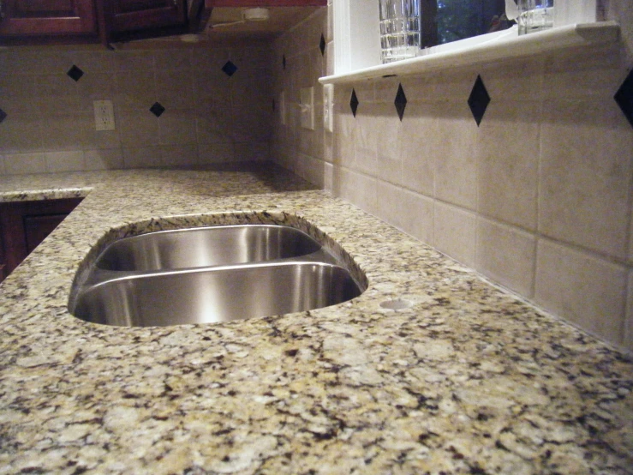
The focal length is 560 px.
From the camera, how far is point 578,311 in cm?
65

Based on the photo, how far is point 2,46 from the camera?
7.02 feet

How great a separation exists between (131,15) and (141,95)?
539mm

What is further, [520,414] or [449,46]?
[449,46]

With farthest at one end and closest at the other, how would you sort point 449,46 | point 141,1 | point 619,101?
point 141,1 → point 449,46 → point 619,101

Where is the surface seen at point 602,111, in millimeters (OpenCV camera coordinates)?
(298, -132, 581)

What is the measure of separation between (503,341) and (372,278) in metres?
0.28

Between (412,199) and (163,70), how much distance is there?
71.5 inches

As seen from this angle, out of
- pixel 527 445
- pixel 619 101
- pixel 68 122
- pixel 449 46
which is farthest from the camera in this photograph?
pixel 68 122

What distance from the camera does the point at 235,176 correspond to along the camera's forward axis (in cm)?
216

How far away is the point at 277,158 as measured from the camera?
2502mm

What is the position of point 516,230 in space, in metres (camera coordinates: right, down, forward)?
(0.27, -0.01, 0.75)

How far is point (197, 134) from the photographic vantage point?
2.61 meters

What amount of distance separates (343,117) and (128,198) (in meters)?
0.72

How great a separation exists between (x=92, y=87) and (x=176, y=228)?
4.52 ft

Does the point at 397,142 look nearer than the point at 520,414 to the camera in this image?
No

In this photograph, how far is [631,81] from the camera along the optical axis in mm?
535

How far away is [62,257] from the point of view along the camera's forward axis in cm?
106

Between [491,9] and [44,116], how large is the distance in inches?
80.9

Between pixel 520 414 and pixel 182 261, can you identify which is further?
pixel 182 261

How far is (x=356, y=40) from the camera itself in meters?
1.37

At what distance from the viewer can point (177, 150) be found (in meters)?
2.60

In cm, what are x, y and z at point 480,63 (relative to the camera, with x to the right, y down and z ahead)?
(23, -25, 79)
